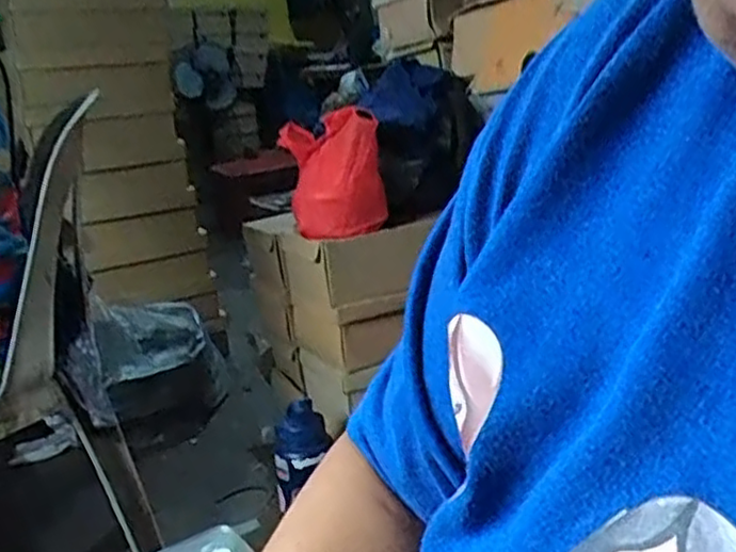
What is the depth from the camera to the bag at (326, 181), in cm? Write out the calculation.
Edges: (328, 113), (354, 236)
Actual size across the line of sight ~ 19.5 cm
Size in pixels = sqrt((354 - 328)**2 + (236 - 113)**2) = 126 px
Focal length ~ 750 px
Distance from the camera = focal length * actual size / size in pixels = 750 * 19.5 / 126 = 116.1 cm
